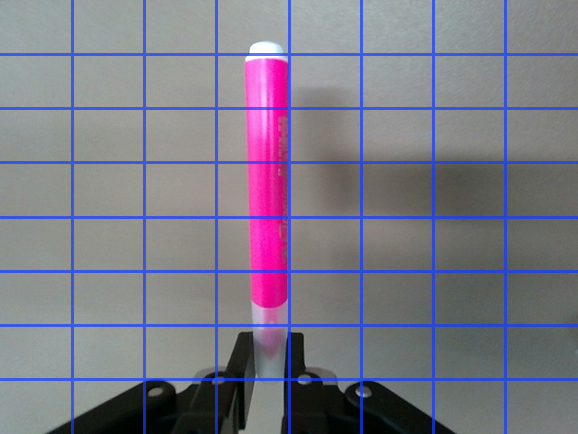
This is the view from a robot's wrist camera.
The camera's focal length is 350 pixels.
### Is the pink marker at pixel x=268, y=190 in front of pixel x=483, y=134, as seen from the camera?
Yes

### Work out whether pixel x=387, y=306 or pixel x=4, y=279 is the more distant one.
Pixel x=4, y=279

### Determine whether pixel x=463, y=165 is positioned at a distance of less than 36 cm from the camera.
Yes

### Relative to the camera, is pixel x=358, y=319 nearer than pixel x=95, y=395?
Yes

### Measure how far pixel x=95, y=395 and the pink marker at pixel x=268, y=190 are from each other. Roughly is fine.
32 cm

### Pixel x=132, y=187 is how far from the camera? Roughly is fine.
22 cm

